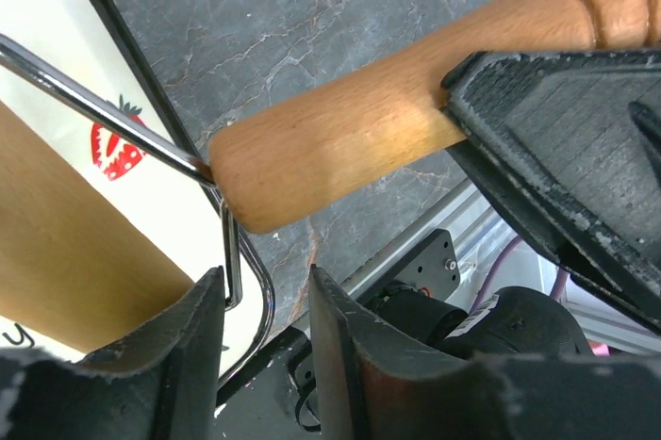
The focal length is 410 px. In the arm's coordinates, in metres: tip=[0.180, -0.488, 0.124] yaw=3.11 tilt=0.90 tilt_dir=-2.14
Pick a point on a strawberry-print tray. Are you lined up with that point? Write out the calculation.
Strawberry-print tray: pixel (73, 32)
Going straight down, the gripper lands at: (167, 236)
Offset right in the image ≈ -0.044 m
Offset up in the image ≈ 0.106 m
Image right, in the arm's axes = (cos(yaw), sin(yaw)) = (cos(3.11), sin(3.11)) = (-1.000, 0.032)
Image up, in the arm's axes = (-sin(yaw), cos(yaw)) = (-0.032, -1.000)
Move = offset right × image right + offset up × image up = -0.044 × (-1.000, 0.032) + 0.106 × (-0.032, -1.000) = (0.041, -0.107) m
New position = tip + move = (0.180, -0.488) + (0.041, -0.107) = (0.221, -0.595) m
Length of the move = √(0.041² + (-0.107)²) = 0.115 m
Lined up (within 0.02 m)? 0.115 ≥ 0.02, so no
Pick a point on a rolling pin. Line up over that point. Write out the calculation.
Rolling pin: pixel (311, 148)
Going straight down, the gripper lands at: (167, 236)
Offset right in the image ≈ -0.016 m (measured parallel to the ground, though from here the point appears right of the landing spot)
Offset up in the image ≈ 0.045 m
Image right, in the arm's axes = (cos(yaw), sin(yaw)) = (cos(3.11), sin(3.11)) = (-1.000, 0.032)
Image up, in the arm's axes = (-sin(yaw), cos(yaw)) = (-0.032, -1.000)
Move = offset right × image right + offset up × image up = -0.016 × (-1.000, 0.032) + 0.045 × (-0.032, -1.000) = (0.015, -0.046) m
New position = tip + move = (0.180, -0.488) + (0.015, -0.046) = (0.195, -0.534) m
Length of the move = √(0.015² + (-0.046)²) = 0.048 m
Lined up to begin with (within 0.02 m)? 0.048 ≥ 0.02, so no
